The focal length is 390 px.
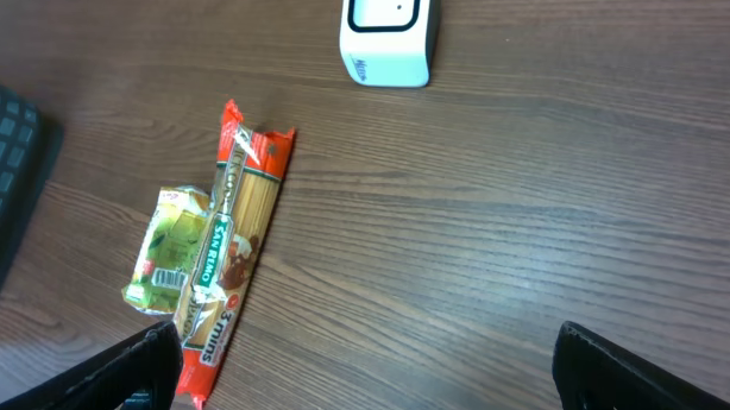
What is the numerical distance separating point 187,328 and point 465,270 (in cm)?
26.6

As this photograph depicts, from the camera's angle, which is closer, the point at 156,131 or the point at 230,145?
the point at 230,145

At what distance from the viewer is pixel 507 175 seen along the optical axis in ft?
1.174

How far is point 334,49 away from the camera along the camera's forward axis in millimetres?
464

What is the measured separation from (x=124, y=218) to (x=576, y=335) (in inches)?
21.61

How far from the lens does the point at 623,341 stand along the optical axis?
0.968 feet

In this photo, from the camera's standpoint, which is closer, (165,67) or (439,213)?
(439,213)

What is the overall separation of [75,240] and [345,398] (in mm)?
429

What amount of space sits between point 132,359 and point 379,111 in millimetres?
374

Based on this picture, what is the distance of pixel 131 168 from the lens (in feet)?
1.711

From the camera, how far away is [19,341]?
50.1 centimetres

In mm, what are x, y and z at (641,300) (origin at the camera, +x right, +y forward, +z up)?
(215, 298, -74)

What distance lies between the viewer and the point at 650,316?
0.962 feet

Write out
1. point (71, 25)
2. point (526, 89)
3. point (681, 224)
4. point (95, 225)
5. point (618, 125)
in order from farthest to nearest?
point (71, 25) → point (95, 225) → point (526, 89) → point (618, 125) → point (681, 224)

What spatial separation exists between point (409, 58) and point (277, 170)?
0.179 m

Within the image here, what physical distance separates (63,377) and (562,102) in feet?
1.302

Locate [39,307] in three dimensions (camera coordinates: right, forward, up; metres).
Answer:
(-0.430, 0.507, -0.135)

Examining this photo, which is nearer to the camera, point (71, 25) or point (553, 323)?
point (553, 323)

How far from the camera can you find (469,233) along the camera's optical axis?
354mm

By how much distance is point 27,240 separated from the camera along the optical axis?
1.803 feet

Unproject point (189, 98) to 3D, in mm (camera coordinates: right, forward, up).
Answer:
(-239, 522, 146)

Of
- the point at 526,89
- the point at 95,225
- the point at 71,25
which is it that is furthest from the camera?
the point at 71,25

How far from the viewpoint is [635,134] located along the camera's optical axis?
0.331 m
